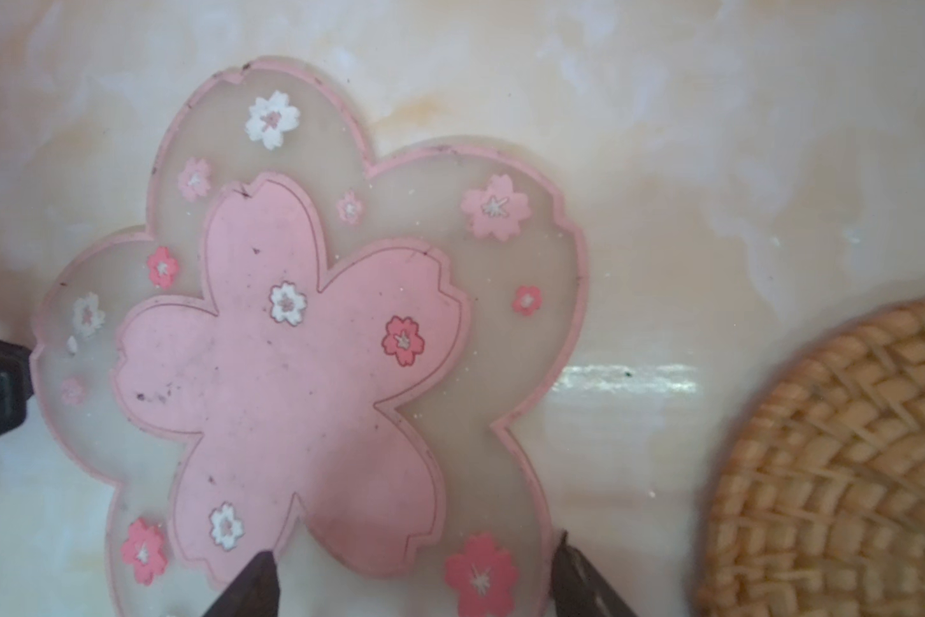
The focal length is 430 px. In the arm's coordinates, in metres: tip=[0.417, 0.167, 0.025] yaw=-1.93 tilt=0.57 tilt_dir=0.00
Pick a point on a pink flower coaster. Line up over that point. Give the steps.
Pink flower coaster: pixel (290, 408)
Spot straight below the gripper: (416, 557)
Offset right in the image ≈ -0.033 m
Offset up in the image ≈ 0.033 m
Image right, in the arm's axes = (cos(yaw), sin(yaw)) = (cos(-1.93), sin(-1.93)) = (-0.352, -0.936)
Image up, in the arm's axes = (-sin(yaw), cos(yaw)) = (0.936, -0.352)
Move = offset right · image right + offset up · image up = -0.033 · (-0.352, -0.936) + 0.033 · (0.936, -0.352) = (0.043, 0.019) m
Target = tip + move = (0.417, 0.167) + (0.043, 0.019) = (0.460, 0.186) m
Length of the move = √(0.043² + 0.019²) = 0.047 m
Lined up to begin with (within 0.02 m)? 0.047 ≥ 0.02, so no
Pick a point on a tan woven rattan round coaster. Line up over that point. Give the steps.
Tan woven rattan round coaster: pixel (860, 592)
Spot straight below the gripper: (416, 557)
Offset right in the image ≈ 0.088 m
Offset up in the image ≈ 0.002 m
Image right, in the arm's axes = (cos(yaw), sin(yaw)) = (cos(-1.93), sin(-1.93)) = (-0.352, -0.936)
Image up, in the arm's axes = (-sin(yaw), cos(yaw)) = (0.936, -0.352)
Move = offset right · image right + offset up · image up = 0.088 · (-0.352, -0.936) + 0.002 · (0.936, -0.352) = (-0.029, -0.083) m
Target = tip + move = (0.417, 0.167) + (-0.029, -0.083) = (0.388, 0.084) m
Length of the move = √((-0.029)² + (-0.083)²) = 0.088 m
Lined up to begin with (within 0.02 m)? 0.088 ≥ 0.02, so no
